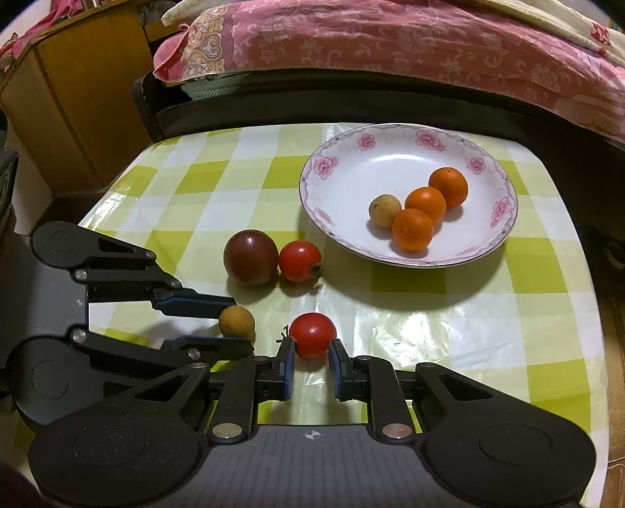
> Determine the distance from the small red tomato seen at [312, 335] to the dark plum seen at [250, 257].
7.5 centimetres.
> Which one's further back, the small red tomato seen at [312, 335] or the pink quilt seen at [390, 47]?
The pink quilt.
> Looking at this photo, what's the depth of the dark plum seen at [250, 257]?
19.5 centimetres.
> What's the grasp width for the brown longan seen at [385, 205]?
2.1 centimetres.
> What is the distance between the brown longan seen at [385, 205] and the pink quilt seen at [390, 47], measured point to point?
20.6 centimetres.
